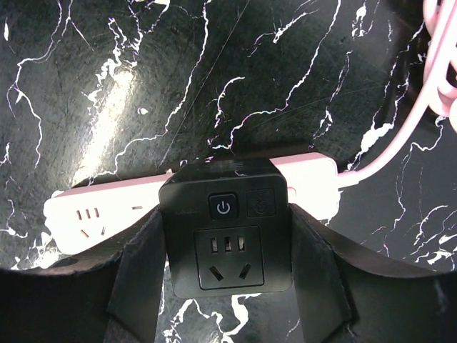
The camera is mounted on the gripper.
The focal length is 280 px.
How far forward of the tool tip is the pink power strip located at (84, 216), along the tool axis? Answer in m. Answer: 0.021 meters
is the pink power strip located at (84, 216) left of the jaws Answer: yes
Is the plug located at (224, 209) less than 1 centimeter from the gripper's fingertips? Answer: no
